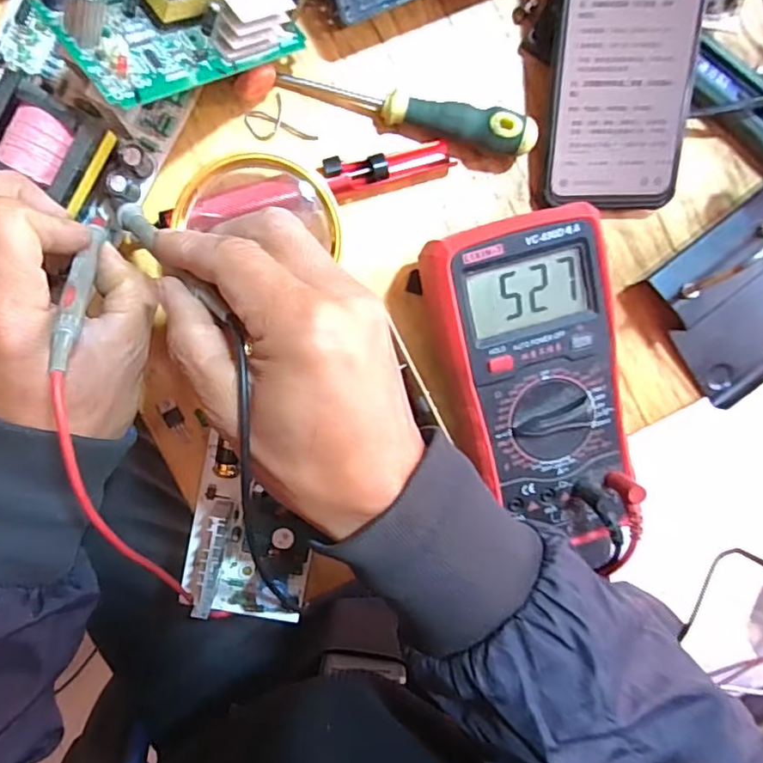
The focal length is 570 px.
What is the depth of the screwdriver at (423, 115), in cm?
32.0
